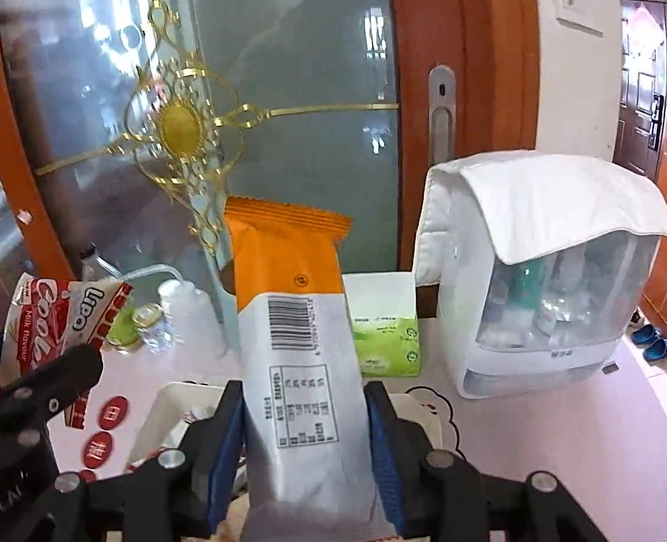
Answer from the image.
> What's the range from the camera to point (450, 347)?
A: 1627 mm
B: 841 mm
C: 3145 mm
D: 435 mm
D
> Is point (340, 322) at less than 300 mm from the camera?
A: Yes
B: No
A
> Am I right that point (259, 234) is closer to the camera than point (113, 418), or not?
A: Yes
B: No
A
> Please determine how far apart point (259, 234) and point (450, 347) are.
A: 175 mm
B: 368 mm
B
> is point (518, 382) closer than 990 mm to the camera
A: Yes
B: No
A
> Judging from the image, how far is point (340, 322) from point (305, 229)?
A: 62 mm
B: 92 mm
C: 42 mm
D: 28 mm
C
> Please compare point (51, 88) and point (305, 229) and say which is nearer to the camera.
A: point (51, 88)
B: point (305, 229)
B
